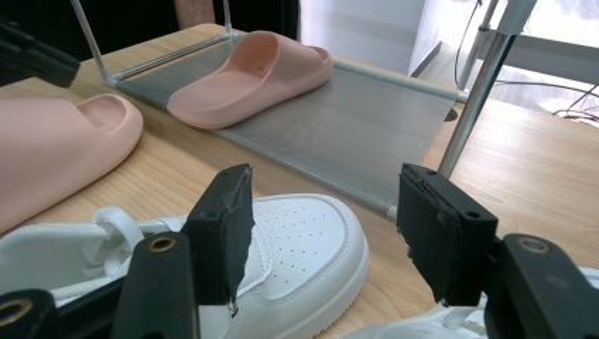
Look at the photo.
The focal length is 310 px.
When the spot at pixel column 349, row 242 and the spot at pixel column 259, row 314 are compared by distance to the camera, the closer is the spot at pixel column 259, row 314.
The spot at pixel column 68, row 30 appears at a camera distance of 1.098 m.
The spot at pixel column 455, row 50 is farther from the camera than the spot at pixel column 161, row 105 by 1.816 m.
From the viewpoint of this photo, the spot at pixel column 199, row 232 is 0.072 m away.
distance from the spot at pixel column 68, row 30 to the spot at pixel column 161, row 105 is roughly 1.033 m
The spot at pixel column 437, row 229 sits 0.079 m from the camera.
